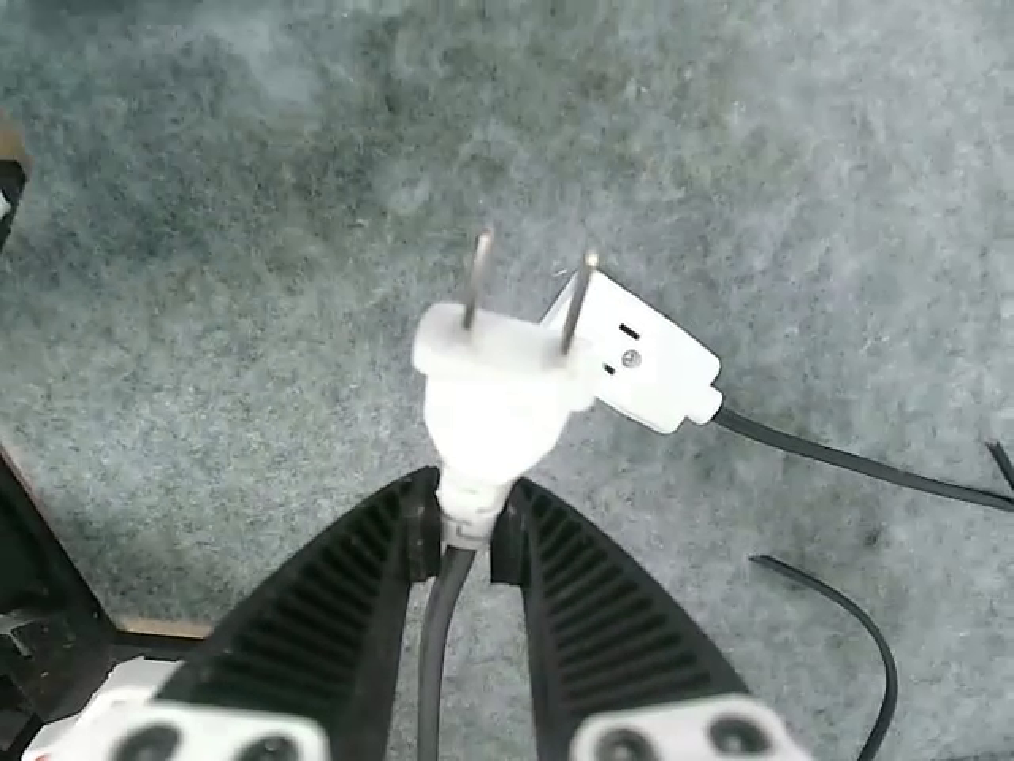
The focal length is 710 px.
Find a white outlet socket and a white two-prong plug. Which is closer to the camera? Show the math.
White outlet socket: at (656, 379), depth ≈ 20.7 cm
White two-prong plug: at (509, 379), depth ≈ 11.3 cm
Compare the depths: 11.3 < 20.7
Answer: white two-prong plug
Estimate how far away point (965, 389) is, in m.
0.240
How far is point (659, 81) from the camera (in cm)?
20.2
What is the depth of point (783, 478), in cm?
24.4
